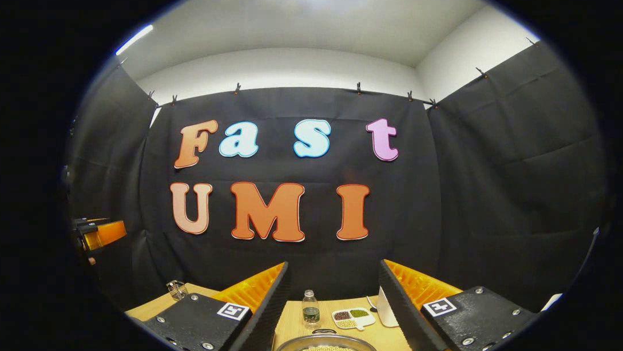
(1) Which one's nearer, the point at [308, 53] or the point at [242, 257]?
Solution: The point at [242, 257].
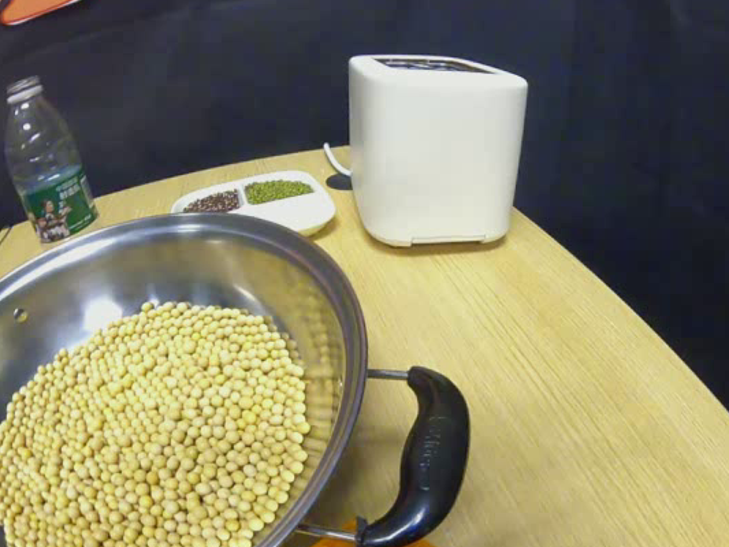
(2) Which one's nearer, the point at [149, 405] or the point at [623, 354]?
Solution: The point at [149, 405].
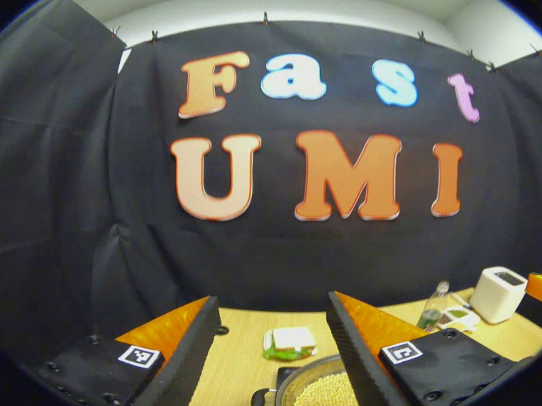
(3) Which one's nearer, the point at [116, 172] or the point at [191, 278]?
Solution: The point at [116, 172].
